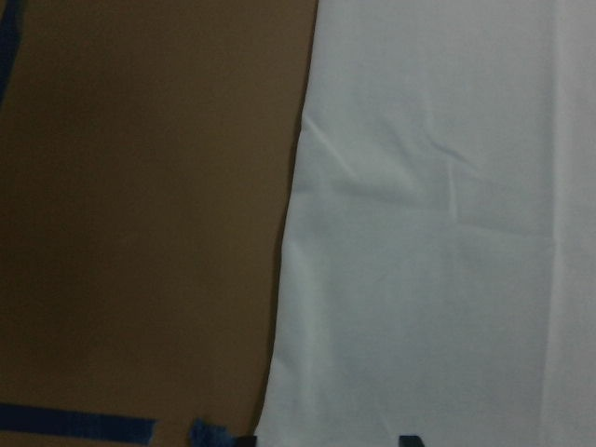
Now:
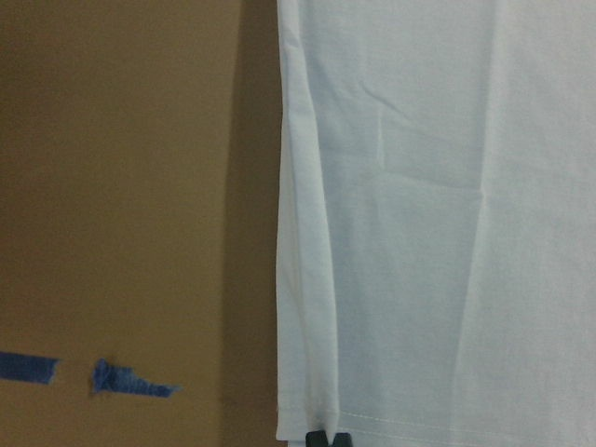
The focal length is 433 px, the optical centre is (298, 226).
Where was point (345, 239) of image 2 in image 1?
[423, 292]
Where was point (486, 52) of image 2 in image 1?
[548, 100]
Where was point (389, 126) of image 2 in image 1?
[459, 177]
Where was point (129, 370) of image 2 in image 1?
[224, 429]
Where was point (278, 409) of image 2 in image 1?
out of view
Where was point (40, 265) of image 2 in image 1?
[138, 328]
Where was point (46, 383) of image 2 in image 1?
[145, 443]
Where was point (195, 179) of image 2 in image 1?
[277, 238]
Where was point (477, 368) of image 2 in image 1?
[562, 419]
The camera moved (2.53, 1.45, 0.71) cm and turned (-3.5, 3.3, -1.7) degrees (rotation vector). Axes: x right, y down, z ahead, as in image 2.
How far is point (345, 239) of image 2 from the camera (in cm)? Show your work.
In image 1: (423, 292)
Lens distortion: small
With the camera's turn undone = (423, 292) rotated by (3.5, -3.3, 1.7) degrees = (394, 268)
Disparity in x = 394 - 345 = 49 px
Pixels from centre = 394 - 298 = 96 px
Depth = (focal length · move right - pixels from centre · move ahead) / disparity = (433 · 2.53 - 96 · 0.71) / 49 = (1095.49 - 68.16) / 49 = 1027.33 / 49 = 21.0 cm
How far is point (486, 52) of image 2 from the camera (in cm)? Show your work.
In image 1: (548, 100)
Lens distortion: small
With the camera's turn undone = (548, 100) rotated by (3.5, -3.3, 1.7) degrees = (524, 82)
Disparity in x = 524 - 486 = 38 px
Pixels from centre = 524 - 298 = 226 px
Depth = (focal length · move right - pixels from centre · move ahead) / disparity = (433 · 2.53 - 226 · 0.71) / 38 = (1095.49 - 160.46) / 38 = 935.03 / 38 = 24.6 cm
